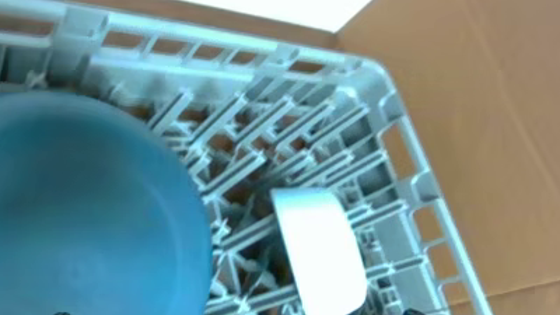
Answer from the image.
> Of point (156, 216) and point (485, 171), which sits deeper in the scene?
Point (485, 171)
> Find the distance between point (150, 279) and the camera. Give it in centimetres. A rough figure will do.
25 centimeters
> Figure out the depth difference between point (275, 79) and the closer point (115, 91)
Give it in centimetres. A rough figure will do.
7 centimeters
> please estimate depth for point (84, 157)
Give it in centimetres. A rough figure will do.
25 centimeters
